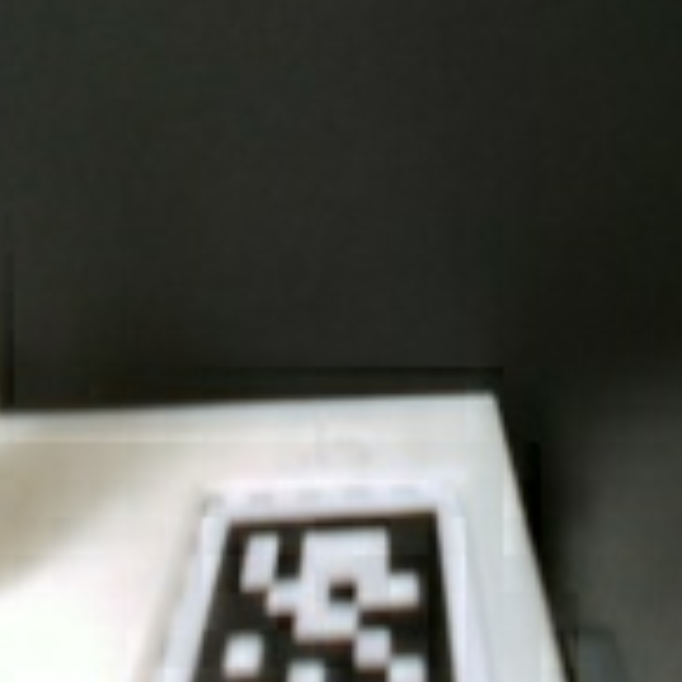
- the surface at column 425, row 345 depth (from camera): 0.09 m
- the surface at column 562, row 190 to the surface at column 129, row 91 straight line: 0.05 m
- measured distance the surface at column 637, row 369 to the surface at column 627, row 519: 0.01 m
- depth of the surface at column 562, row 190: 0.08 m
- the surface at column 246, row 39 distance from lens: 0.08 m
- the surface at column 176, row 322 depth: 0.09 m
